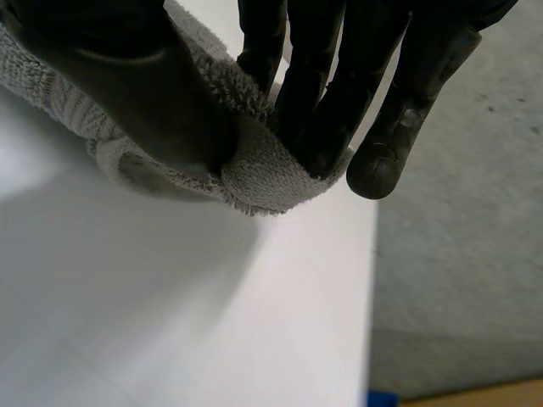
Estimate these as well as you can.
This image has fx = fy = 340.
The surface at [233, 381] and the surface at [196, 222] sit about 4 inches from each other.
The depth at the surface at [361, 275] is 15 inches.
Relative to the camera, the surface at [265, 384] sits at a depth of 8 inches.
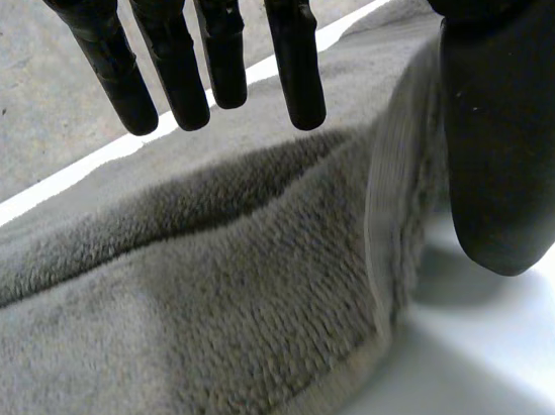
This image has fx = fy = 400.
The surface at [261, 25] and the surface at [12, 136] sit about 16 inches from each other.
The depth at the surface at [262, 49] is 27 inches.
Relative to the camera, the surface at [49, 150] sits at a depth of 22 inches.
